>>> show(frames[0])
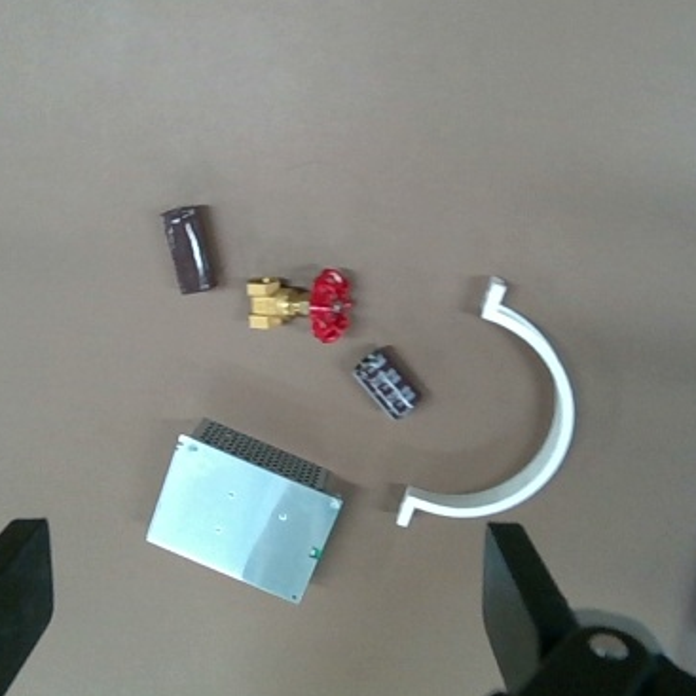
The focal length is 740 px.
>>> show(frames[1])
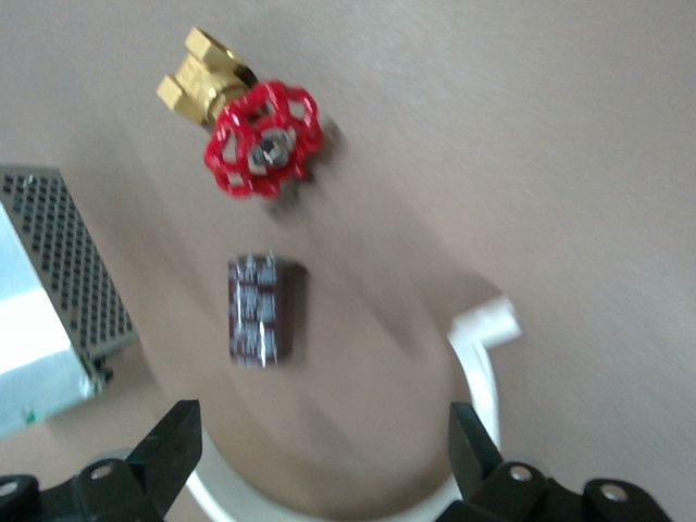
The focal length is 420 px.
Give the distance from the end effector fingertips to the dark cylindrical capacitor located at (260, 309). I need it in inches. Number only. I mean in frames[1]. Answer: 2.2
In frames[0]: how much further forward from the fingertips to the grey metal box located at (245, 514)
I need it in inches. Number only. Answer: 14.9
